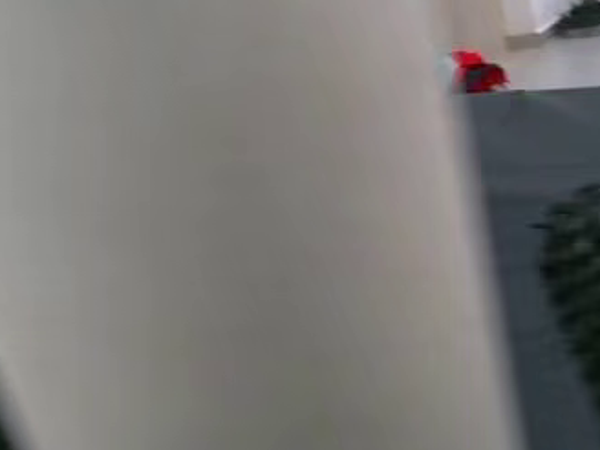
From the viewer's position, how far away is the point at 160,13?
2.29 inches

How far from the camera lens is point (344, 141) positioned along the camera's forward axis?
0.200 ft

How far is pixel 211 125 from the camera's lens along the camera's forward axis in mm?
60

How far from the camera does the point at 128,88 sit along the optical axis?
6.0cm

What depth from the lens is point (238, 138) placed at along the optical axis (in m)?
0.060

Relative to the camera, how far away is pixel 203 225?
0.060 m

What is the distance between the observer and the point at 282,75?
0.059 m

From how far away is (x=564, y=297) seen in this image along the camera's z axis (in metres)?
0.087
